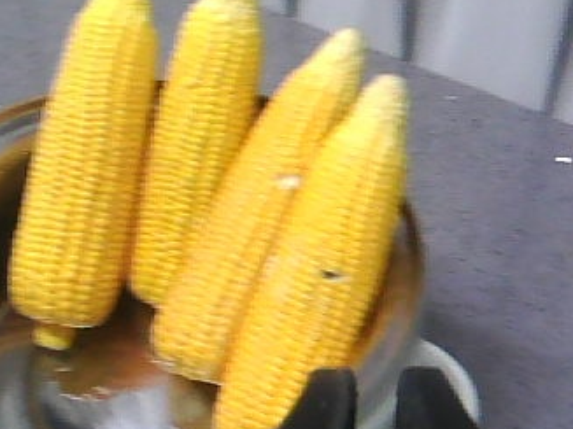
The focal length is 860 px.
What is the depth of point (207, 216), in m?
0.404
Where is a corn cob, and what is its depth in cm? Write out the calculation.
Position in the image: (69, 261)
Endpoints: (35, 140), (141, 158)
Span in the image = sqrt((141 - 35)^2 + (158 - 140)^2) = 108 px
Physical span: about 4.9 cm
Distance from the camera = focal length * physical span / span in the image = 860 * 4.9 / 108 = 39.0 cm
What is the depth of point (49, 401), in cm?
40.2
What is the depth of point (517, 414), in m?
0.487
